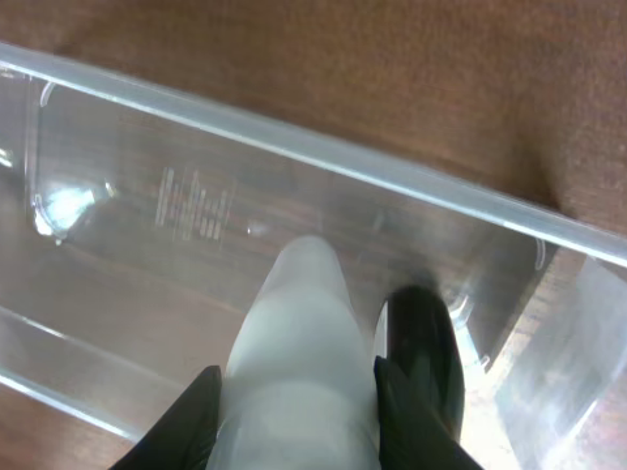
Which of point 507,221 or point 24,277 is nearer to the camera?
point 507,221

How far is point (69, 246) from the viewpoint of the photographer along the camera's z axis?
0.259 metres

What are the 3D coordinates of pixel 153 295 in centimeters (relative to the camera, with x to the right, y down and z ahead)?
(-10.1, 3.8, 26.0)

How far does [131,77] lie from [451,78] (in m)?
0.162

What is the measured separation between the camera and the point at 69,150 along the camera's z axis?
238 millimetres

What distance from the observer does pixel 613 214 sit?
0.672 ft

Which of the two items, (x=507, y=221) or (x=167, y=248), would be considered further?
(x=167, y=248)

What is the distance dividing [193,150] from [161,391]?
0.169 meters

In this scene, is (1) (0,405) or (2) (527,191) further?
(1) (0,405)

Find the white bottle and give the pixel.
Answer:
[303,327]

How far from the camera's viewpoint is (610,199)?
7.98 inches

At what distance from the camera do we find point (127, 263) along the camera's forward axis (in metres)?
0.256

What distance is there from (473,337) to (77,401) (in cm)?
27.9

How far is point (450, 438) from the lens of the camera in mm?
65

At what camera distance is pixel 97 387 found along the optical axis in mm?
294

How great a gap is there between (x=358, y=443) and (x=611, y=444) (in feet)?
0.777

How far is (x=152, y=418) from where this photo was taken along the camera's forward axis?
0.294 meters

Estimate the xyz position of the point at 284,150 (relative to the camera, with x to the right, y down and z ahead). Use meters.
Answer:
(-0.015, -0.043, 0.217)
